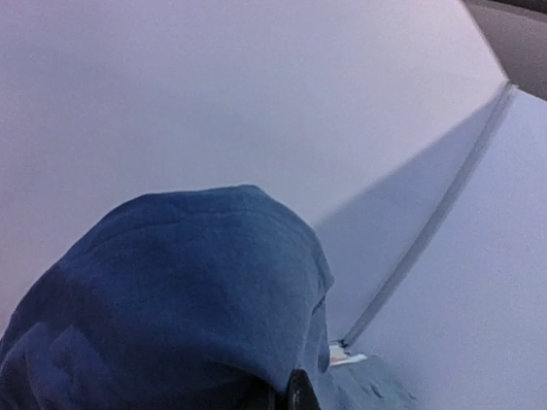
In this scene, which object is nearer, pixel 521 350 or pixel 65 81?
pixel 65 81

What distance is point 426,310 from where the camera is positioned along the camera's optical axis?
90.4 centimetres

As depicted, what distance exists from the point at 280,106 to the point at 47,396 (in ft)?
1.661

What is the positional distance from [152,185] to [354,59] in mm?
389

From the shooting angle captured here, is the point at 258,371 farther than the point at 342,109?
No

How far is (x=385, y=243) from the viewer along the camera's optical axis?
34.89 inches

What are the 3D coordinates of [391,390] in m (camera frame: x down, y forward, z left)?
(0.484, 0.789, -0.306)

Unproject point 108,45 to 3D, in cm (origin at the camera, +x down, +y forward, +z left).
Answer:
(-19.9, 37.5, 20.7)

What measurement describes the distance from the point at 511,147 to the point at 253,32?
2.473 feet

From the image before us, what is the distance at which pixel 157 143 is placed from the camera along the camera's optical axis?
1.565ft

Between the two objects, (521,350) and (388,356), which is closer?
(521,350)

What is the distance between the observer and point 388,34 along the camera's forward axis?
1.809 ft

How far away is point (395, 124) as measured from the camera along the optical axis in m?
0.673

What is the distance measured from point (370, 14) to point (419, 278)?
740 mm

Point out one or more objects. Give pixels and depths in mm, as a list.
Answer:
- grey cloth [370, 388]: 761 mm

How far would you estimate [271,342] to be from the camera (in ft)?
0.298

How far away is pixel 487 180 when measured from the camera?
83.4cm

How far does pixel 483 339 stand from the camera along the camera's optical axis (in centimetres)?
74.8
